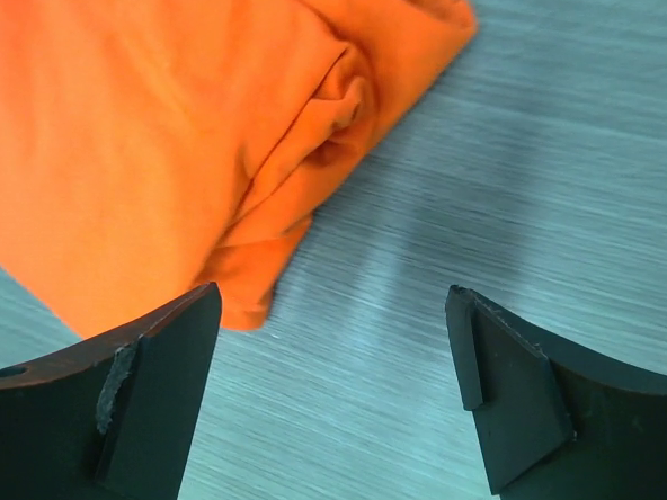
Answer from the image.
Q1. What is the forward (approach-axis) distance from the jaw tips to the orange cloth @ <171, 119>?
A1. 69 mm

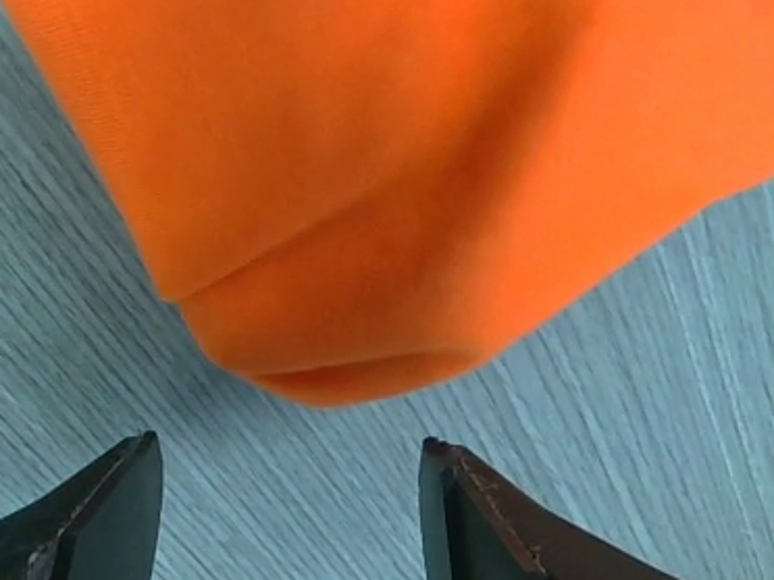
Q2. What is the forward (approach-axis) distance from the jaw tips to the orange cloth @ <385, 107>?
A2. 23 mm

